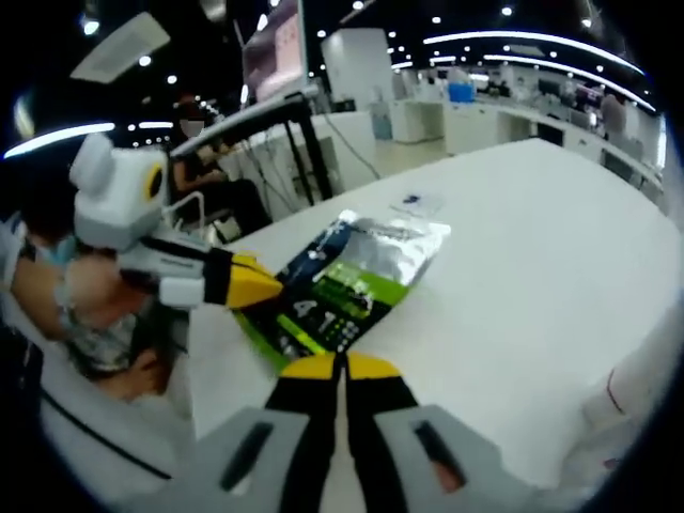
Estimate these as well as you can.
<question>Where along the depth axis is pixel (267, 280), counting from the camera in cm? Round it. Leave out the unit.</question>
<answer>16</answer>
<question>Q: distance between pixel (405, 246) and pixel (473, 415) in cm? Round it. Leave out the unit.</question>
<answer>13</answer>
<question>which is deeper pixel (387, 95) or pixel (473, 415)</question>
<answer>pixel (387, 95)</answer>
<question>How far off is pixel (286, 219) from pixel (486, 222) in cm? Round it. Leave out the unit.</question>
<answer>28</answer>
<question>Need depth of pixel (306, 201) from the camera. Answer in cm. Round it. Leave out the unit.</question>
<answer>177</answer>
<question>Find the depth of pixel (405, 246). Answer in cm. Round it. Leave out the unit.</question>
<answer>16</answer>
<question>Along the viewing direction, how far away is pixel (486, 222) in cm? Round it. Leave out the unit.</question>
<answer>23</answer>
